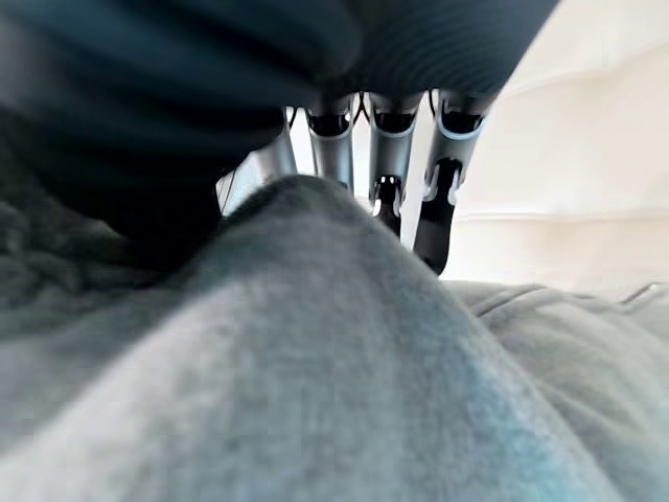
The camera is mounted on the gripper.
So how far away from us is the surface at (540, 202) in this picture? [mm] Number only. 397
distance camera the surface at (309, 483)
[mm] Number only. 39
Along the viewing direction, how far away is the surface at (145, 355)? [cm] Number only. 4
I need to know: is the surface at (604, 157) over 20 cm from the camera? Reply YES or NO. YES
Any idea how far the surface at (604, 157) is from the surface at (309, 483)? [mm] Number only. 459
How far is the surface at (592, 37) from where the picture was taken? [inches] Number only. 15
